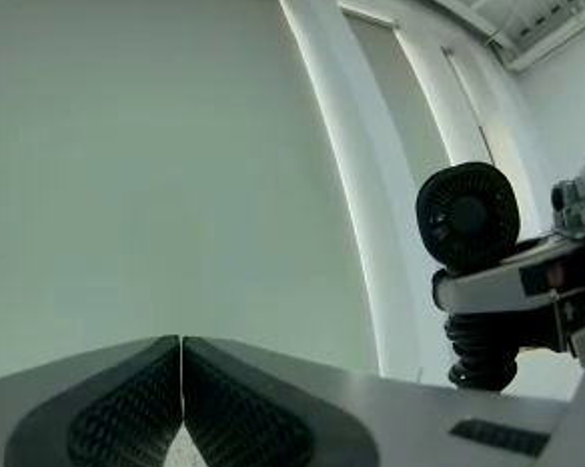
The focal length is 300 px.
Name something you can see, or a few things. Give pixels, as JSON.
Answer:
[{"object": "dryer", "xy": [469, 219]}]

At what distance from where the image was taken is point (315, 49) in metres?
1.383

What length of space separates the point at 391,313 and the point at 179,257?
0.903 meters

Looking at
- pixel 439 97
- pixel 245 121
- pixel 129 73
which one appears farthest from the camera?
pixel 439 97

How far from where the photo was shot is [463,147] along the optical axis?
6.677 feet

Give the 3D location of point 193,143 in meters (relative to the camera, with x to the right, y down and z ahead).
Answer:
(-0.335, -0.316, 0.987)

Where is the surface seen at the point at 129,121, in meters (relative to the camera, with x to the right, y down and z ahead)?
(-0.528, -0.375, 0.856)

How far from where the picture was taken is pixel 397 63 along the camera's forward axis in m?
1.998

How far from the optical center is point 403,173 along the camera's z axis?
1371 mm

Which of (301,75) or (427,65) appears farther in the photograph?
(427,65)

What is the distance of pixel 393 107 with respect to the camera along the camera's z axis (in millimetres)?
1795

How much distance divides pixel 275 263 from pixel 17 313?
0.844m

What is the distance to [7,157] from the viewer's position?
0.600m

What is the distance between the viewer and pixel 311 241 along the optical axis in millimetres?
1222

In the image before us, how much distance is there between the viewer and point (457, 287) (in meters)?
0.220

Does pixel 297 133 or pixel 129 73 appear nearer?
pixel 129 73

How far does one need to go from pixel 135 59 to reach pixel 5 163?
61.8 centimetres

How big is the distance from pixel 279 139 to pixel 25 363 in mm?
1186
